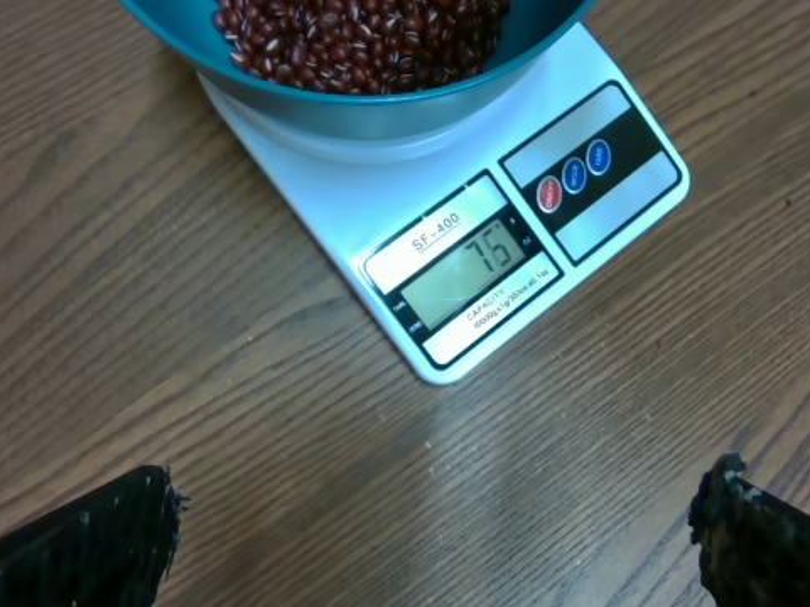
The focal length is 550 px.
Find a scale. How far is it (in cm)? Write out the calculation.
Position in the image: (466, 218)
Edges: (319, 241), (590, 36)
Span in the image = √((590 − 319)² + (241 − 36)²) = 340 px
True span ≈ 15.1 cm
Distance = focal length × true span ÷ span in the image = 550 × 15.1 ÷ 340 = 24.4 cm
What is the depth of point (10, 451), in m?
0.213
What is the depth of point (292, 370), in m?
0.229
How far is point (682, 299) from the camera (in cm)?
25.2
